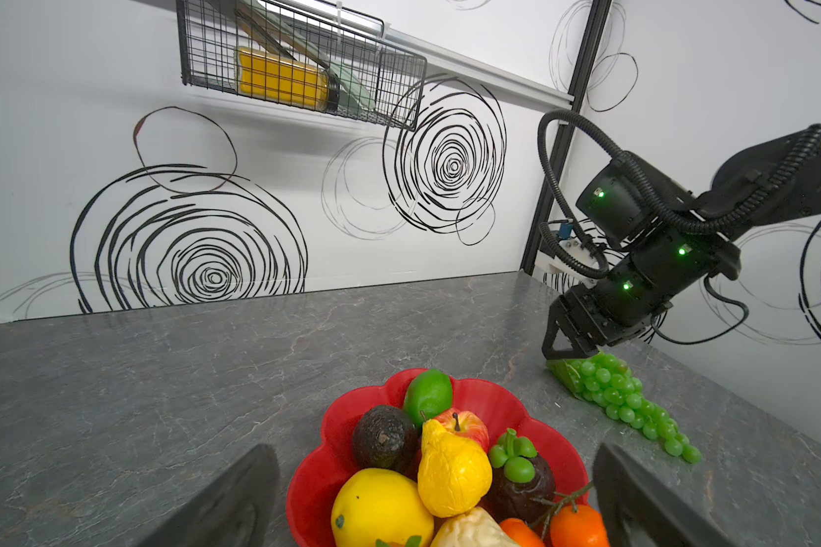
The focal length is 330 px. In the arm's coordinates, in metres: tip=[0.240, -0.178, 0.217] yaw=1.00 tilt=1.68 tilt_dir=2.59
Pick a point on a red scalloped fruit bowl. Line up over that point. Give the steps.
Red scalloped fruit bowl: at (326, 467)
Going straight down, the gripper lands: below the image
Error right in the image ≈ -0.059 m
Error up in the image ≈ 0.137 m
Image right, in the arm's axes = (cos(yaw), sin(yaw)) = (cos(1.00), sin(1.00)) = (0.540, 0.841)
Image up, in the arm's axes = (-sin(yaw), cos(yaw)) = (-0.841, 0.540)
Move = error right × image right + error up × image up = -0.059 × (0.540, 0.841) + 0.137 × (-0.841, 0.540) = (-0.147, 0.024) m
New position = tip + move = (0.240, -0.178) + (-0.147, 0.024) = (0.093, -0.154) m
Distance to move = √((-0.147)² + 0.024²) = 0.149 m
Already lined up (within 0.02 m)? 0.149 ≥ 0.02, so no
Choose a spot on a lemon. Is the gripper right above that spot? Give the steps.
Lemon: at (379, 508)
Going straight down, the gripper lands: below the image
Error right in the image ≈ -0.012 m
Error up in the image ≈ 0.086 m
Image right, in the arm's axes = (cos(yaw), sin(yaw)) = (cos(1.00), sin(1.00)) = (0.540, 0.841)
Image up, in the arm's axes = (-sin(yaw), cos(yaw)) = (-0.841, 0.540)
Move = error right × image right + error up × image up = -0.012 × (0.540, 0.841) + 0.086 × (-0.841, 0.540) = (-0.079, 0.036) m
New position = tip + move = (0.240, -0.178) + (-0.079, 0.036) = (0.161, -0.142) m
Distance to move = √((-0.079)² + 0.036²) = 0.087 m
Lined up (within 0.02 m)? 0.087 ≥ 0.02, so no
